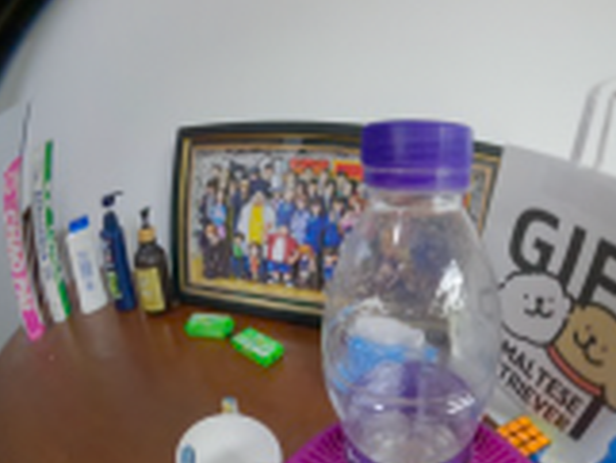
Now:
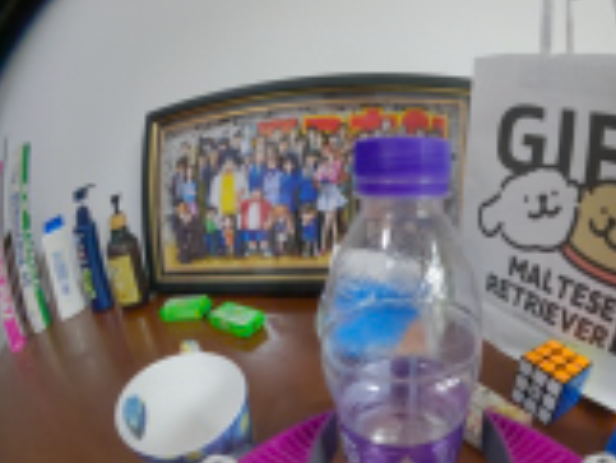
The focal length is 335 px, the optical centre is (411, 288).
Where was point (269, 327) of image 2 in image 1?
[288, 357]
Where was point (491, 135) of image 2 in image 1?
[507, 228]
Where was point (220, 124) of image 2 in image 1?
[252, 152]
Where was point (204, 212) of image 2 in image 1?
[232, 237]
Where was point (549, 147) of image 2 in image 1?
[555, 257]
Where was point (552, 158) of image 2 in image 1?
[556, 269]
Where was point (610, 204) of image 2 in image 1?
[594, 324]
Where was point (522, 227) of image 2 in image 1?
[517, 319]
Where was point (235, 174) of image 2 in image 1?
[264, 207]
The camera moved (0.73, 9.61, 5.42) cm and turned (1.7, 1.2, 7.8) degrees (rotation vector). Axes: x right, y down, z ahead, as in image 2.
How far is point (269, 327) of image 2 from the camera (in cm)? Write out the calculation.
In image 1: (288, 357)
Lens distortion: too large to triangulate
Depth by eye ≈ 43.2 cm
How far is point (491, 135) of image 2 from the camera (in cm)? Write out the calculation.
In image 1: (507, 228)
Lens distortion: too large to triangulate
Depth by eye ≈ 34.1 cm
